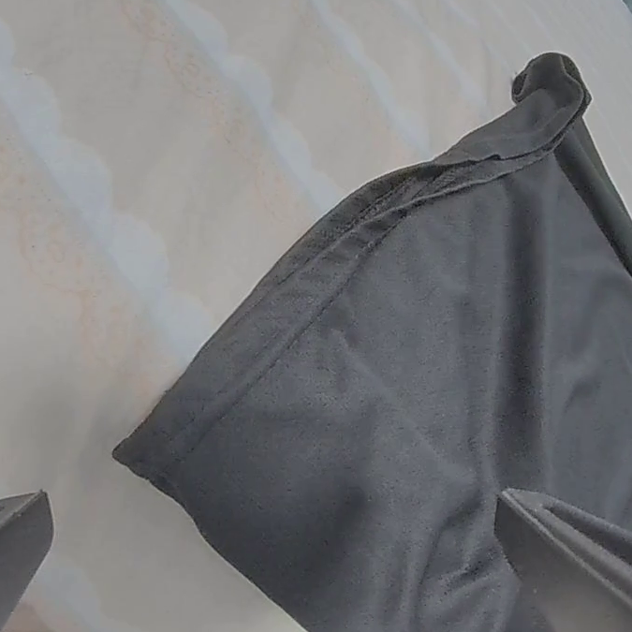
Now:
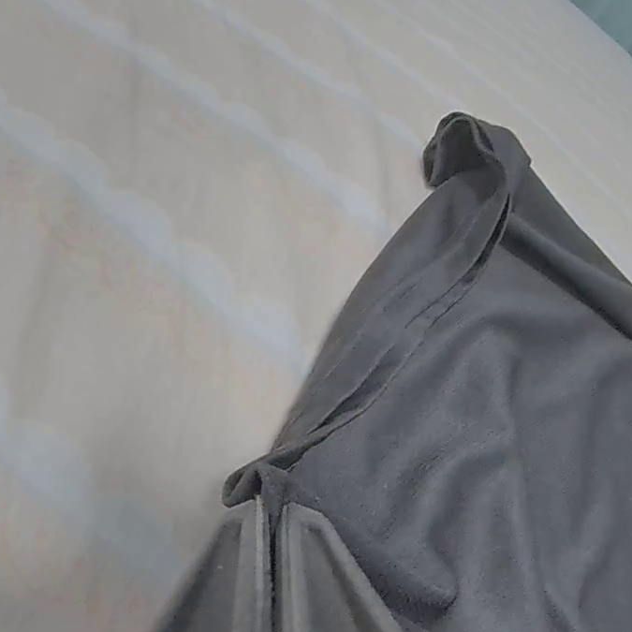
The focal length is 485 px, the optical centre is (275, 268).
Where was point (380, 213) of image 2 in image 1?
[484, 101]
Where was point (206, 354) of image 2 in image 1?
[380, 126]
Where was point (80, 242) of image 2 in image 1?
[312, 33]
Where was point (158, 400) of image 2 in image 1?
[353, 137]
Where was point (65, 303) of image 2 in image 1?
[304, 62]
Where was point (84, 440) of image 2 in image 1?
[311, 139]
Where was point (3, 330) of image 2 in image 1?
[267, 59]
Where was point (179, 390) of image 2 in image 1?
[364, 138]
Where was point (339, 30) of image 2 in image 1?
out of view
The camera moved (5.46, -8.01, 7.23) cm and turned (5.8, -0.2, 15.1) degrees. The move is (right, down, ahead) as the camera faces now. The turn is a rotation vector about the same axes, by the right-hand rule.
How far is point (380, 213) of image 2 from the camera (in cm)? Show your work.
Same point in image 1: (484, 101)
Lens distortion: too large to triangulate
Estimated depth ~ 21.7 cm
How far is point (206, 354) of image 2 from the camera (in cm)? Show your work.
Same point in image 1: (380, 126)
Lens distortion: small
With the camera's turn undone = (380, 126) rotated by (-5.8, 0.2, -15.1) degrees = (346, 155)
Disparity in y = 155 - 354 = -199 px
Pixels from centre = 155 - 268 = -113 px
Depth = (focal length * move down - pixels from centre * move ahead) / disparity = (485 * (-8.01) - (-113) * 7.23) / (-199) = (-3884.85 - (-816.99)) / (-199) = -3067.86 / (-199) = 15.4 cm
